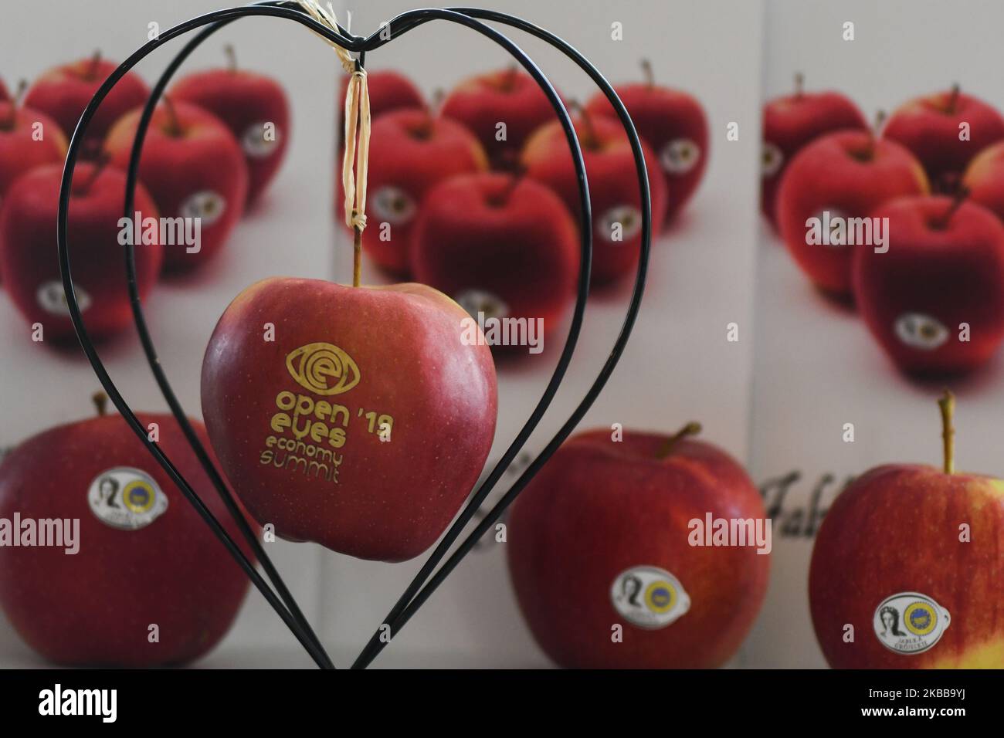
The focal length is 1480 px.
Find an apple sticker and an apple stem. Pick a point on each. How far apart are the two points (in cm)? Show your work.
Apple sticker: pixel (126, 498), depth ≈ 46.2 cm
Apple stem: pixel (948, 430), depth ≈ 45.7 cm
Offset in the image plane ≈ 25.6 cm
Depth offset = 46.2 - 45.7 = 0.5 cm
Straight-line distance = sqrt(offset in the image plane^2 + depth offset^2) = sqrt(25.6^2 + 0.5^2) = 25.6 cm
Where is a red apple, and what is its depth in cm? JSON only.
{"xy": [351, 411], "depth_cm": 32.6}
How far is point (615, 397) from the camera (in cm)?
52.6
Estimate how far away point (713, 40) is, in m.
0.523
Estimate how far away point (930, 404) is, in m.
0.519
